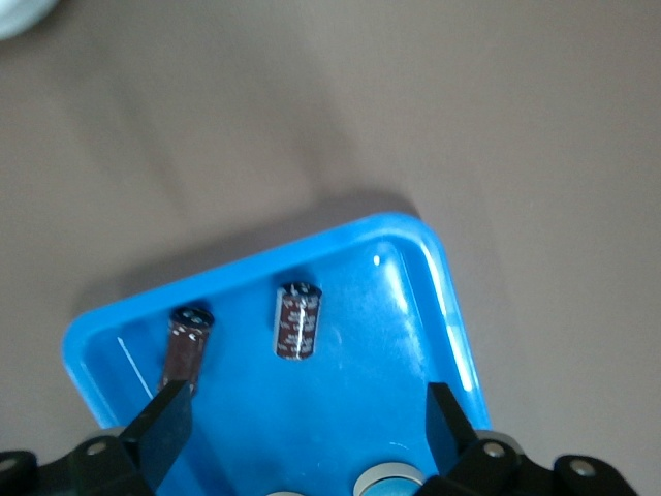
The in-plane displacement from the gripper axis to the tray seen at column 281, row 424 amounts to 3.0 cm to the left and 8.3 cm down.
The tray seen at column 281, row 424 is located 16.3 cm from the end effector's fingertips.
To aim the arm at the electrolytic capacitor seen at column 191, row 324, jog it 8.3 cm to the left and 0.6 cm up.
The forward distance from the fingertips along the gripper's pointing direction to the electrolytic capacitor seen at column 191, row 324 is 9.8 cm.
